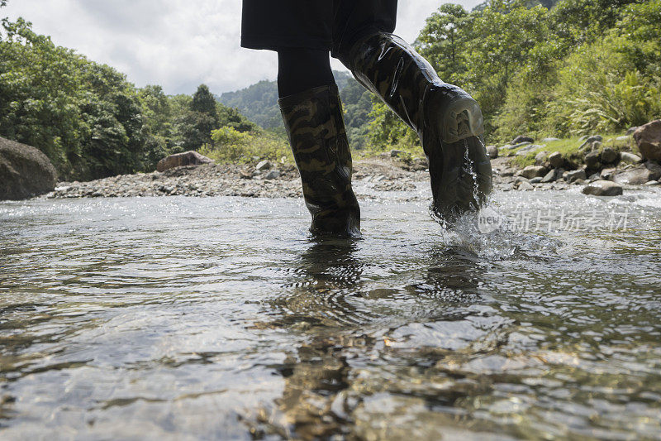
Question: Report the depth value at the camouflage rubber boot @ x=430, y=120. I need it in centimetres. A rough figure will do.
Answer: 100 cm

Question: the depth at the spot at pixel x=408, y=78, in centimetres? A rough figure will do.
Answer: 102 cm

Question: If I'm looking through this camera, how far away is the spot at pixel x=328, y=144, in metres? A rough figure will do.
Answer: 1.09 m

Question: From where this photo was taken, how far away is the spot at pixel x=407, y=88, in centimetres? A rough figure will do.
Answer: 102 cm

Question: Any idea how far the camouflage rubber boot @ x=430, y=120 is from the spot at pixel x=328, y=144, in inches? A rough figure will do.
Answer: 9 in

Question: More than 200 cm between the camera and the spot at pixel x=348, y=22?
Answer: no

